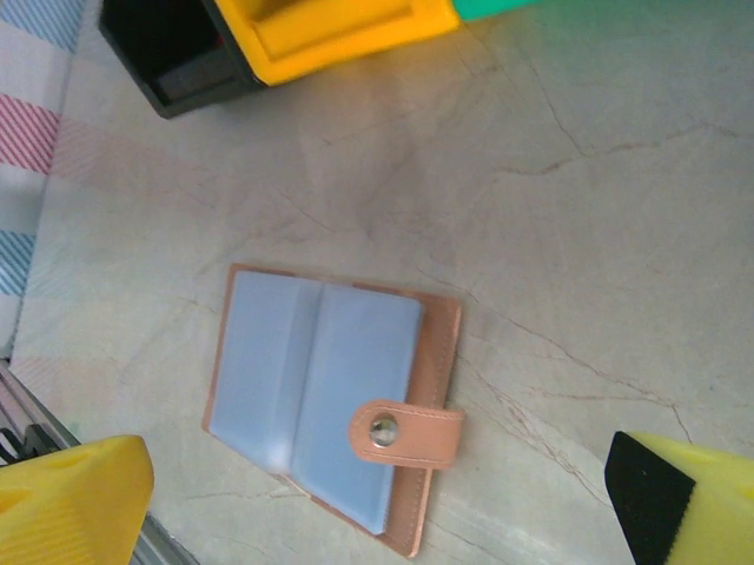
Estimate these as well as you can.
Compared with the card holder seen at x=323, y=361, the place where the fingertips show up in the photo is lower.
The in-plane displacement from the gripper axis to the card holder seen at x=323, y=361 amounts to 2.4 centimeters left and 5.5 centimeters down.
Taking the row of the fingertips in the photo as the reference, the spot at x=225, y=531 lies below it.
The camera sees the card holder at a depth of 21.6 centimeters.
